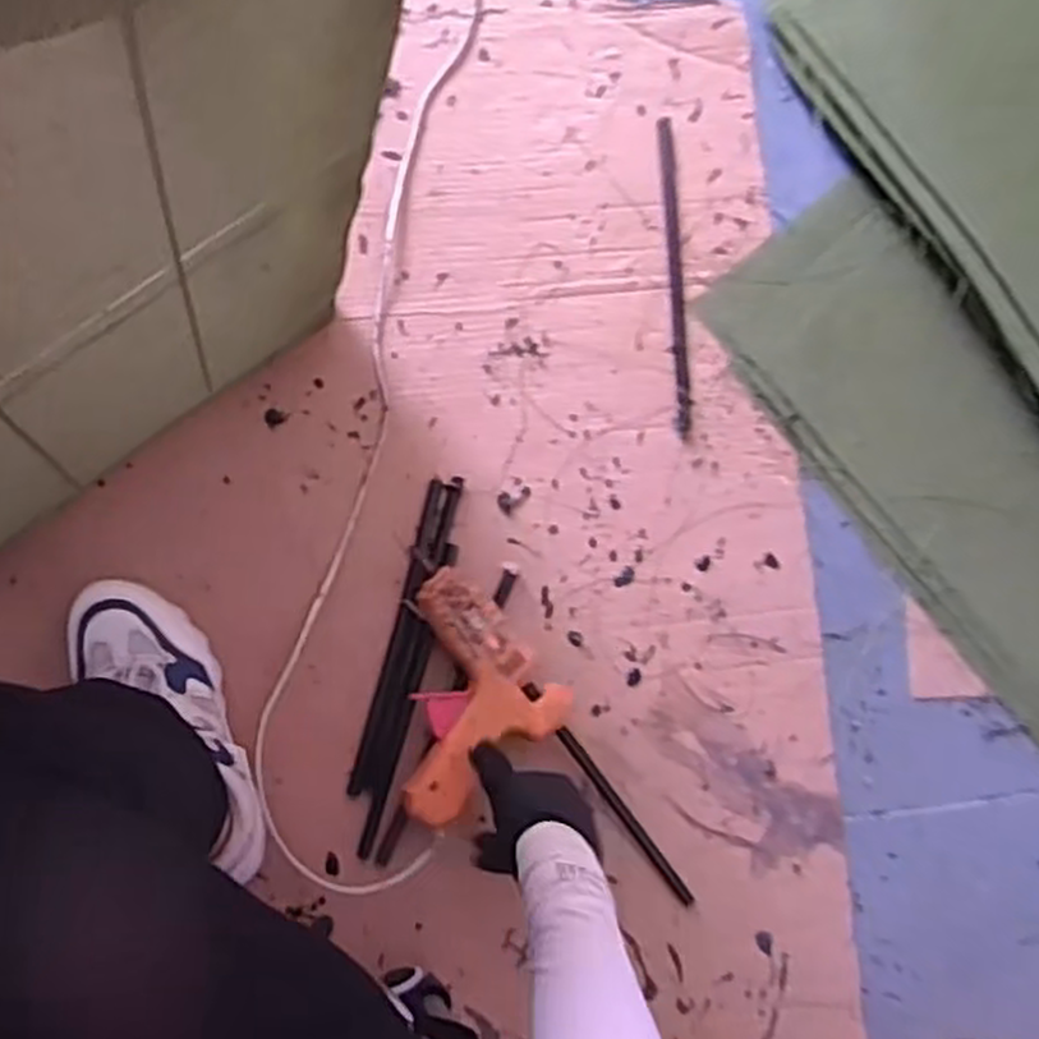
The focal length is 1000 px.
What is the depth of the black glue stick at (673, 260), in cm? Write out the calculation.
Opposite edges: (665, 117), (687, 441)
Real span: about 28.1 cm
Span in pixels = sqrt((687 - 665)^2 + (441 - 117)^2) = 325 px
Depth = focal length * real span / span in pixels = 1000 * 28.1 / 325 = 86.5 cm
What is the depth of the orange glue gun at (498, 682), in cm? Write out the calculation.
Opposite edges: (446, 567), (444, 830)
Real span: about 20.9 cm
Span in pixels = sqrt((446 - 444)^2 + (830 - 567)^2) = 263 px
Depth = focal length * real span / span in pixels = 1000 * 20.9 / 263 = 79.5 cm
